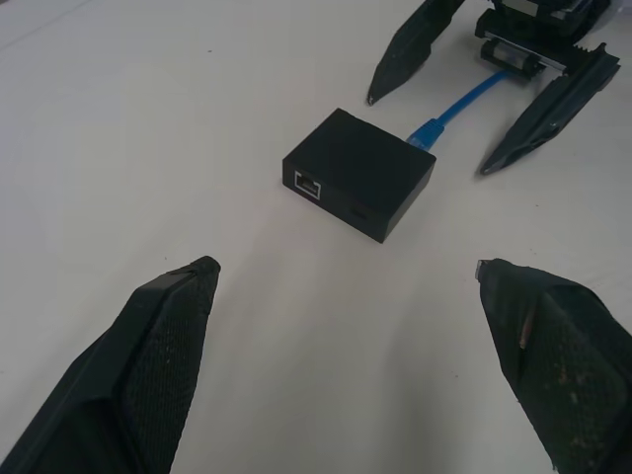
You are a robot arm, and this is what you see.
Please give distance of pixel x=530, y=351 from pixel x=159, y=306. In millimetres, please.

about 72 mm

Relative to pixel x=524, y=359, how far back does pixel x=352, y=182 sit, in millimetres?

about 91 mm

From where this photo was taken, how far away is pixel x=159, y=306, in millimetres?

about 71 mm

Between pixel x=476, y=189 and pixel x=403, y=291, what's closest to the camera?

pixel x=403, y=291

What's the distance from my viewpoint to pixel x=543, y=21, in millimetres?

about 196 mm

